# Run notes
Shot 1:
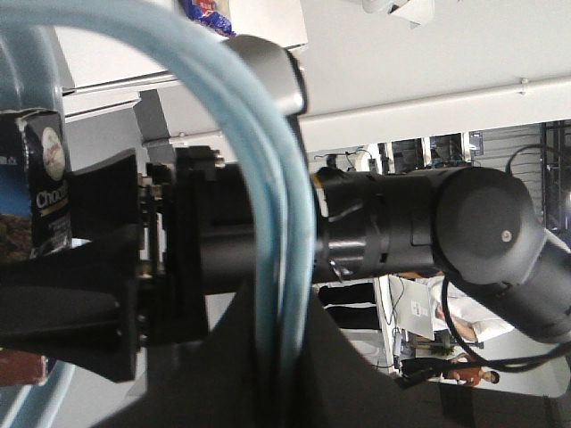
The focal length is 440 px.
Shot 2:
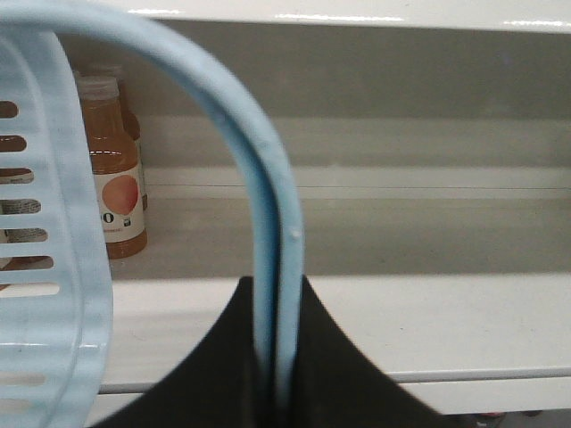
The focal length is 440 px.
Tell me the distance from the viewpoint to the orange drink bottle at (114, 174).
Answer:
42.6 centimetres
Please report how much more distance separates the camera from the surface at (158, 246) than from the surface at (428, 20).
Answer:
24.3 centimetres
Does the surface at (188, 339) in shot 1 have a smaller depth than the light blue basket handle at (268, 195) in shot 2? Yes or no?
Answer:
no
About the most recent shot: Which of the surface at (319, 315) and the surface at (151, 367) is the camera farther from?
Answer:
the surface at (151, 367)
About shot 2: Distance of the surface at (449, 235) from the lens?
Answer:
55.0 centimetres
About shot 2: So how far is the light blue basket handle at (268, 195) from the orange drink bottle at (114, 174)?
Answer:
37.1 centimetres
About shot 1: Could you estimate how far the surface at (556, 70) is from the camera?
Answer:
114.4 centimetres
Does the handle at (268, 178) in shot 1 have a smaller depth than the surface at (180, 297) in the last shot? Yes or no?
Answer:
yes
